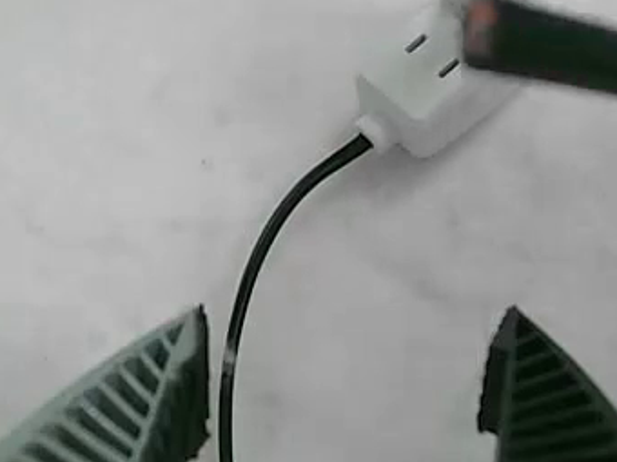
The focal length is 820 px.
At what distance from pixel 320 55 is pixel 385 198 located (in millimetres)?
50

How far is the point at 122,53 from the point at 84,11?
0.023 meters

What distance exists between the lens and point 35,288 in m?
0.229

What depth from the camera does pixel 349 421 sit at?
0.201m

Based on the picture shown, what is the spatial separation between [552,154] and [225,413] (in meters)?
0.106

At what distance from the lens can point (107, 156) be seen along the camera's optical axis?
24.0cm

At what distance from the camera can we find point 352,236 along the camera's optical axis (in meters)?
0.217

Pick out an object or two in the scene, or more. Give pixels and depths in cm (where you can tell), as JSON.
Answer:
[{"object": "two-slot socket block", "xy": [425, 95], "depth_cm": 21.1}, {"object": "thin black cable", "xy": [231, 370]}]

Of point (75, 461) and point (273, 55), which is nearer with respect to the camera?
point (75, 461)

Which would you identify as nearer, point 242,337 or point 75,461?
point 75,461

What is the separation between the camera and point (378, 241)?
0.215 meters

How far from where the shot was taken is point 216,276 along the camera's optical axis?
0.220 metres

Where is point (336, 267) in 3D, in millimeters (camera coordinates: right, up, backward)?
(7, -9, -215)

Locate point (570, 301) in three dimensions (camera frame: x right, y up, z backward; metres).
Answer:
(0.062, -0.017, -0.201)

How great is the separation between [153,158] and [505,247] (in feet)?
0.333

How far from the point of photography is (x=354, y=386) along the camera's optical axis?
203mm

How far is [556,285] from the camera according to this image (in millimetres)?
203

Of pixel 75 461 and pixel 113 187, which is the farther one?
pixel 113 187
